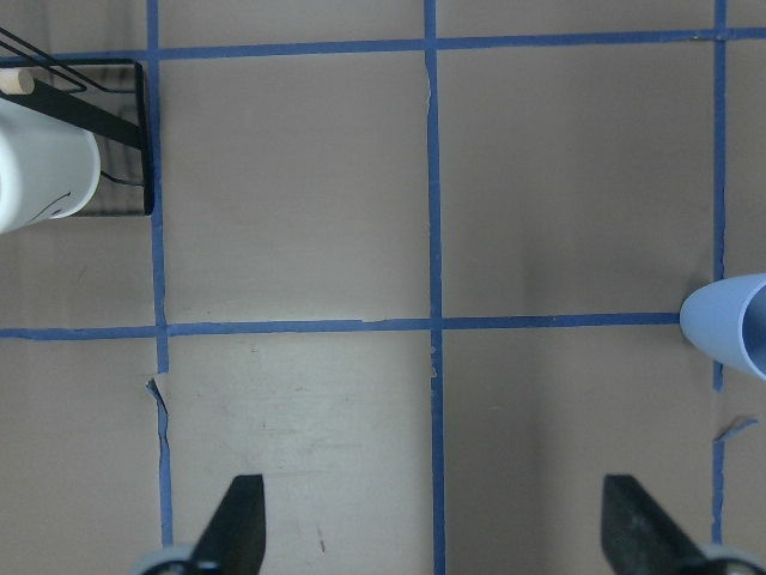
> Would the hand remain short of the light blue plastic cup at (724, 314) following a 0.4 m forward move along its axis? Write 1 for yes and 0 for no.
0
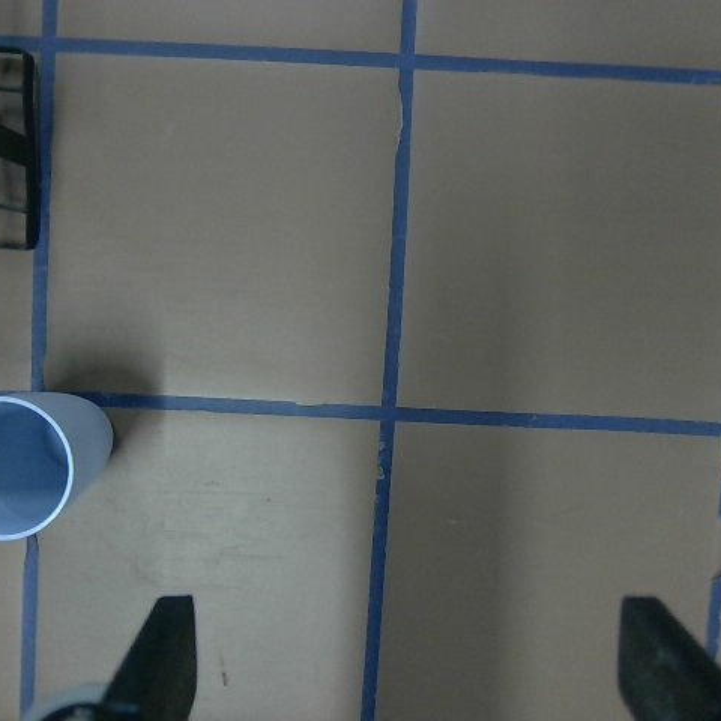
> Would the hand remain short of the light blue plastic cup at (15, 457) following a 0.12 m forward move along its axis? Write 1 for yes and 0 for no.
1
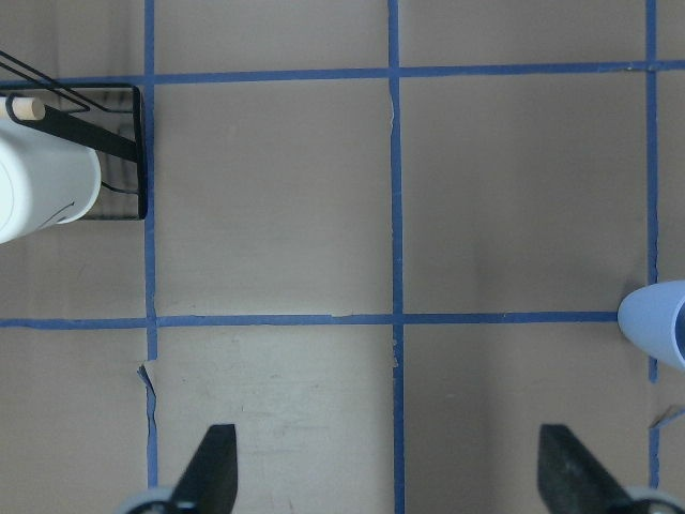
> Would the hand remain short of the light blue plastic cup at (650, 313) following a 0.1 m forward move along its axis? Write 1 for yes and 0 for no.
1
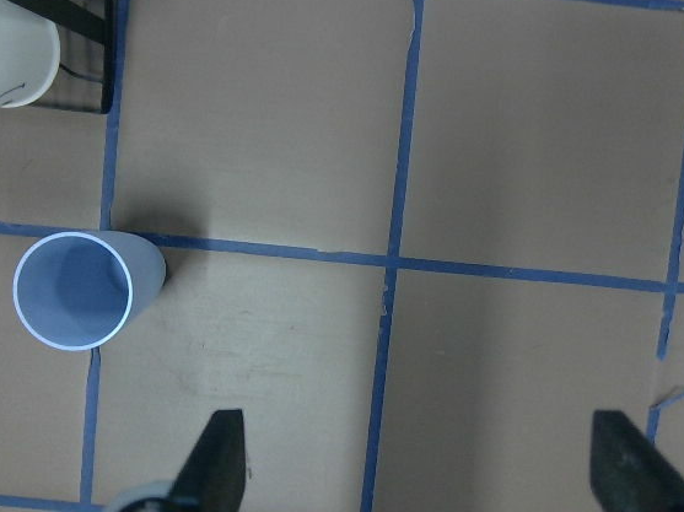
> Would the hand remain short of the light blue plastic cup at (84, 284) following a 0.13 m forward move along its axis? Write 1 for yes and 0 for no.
1
